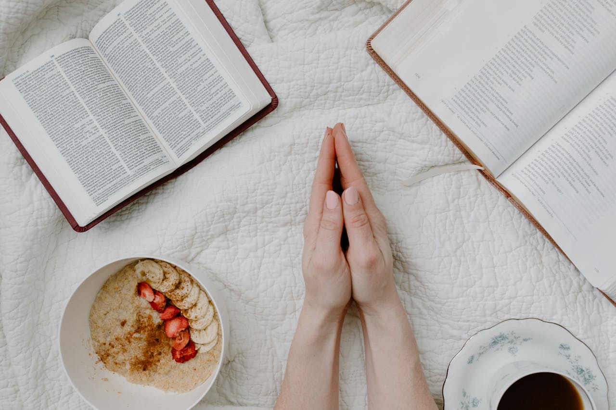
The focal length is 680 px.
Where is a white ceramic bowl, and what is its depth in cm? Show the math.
Location: (107, 380)
Edges: (60, 347), (226, 348)
Size in the image = sqrt((226 - 60)**2 + (348 - 347)**2) = 166 px
True size ~ 15.4 cm
Distance from the camera = focal length * true size / size in the image = 680 * 15.4 / 166 = 63.1 cm
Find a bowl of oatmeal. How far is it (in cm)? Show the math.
Location: (144, 334)
Edges: (60, 355), (226, 315)
Size in the image = sqrt((226 - 60)**2 + (355 - 315)**2) = 171 px
True size ~ 16.0 cm
Distance from the camera = focal length * true size / size in the image = 680 * 16.0 / 171 = 63.6 cm
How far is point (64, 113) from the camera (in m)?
0.622
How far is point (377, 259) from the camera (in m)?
0.597
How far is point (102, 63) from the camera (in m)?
0.643
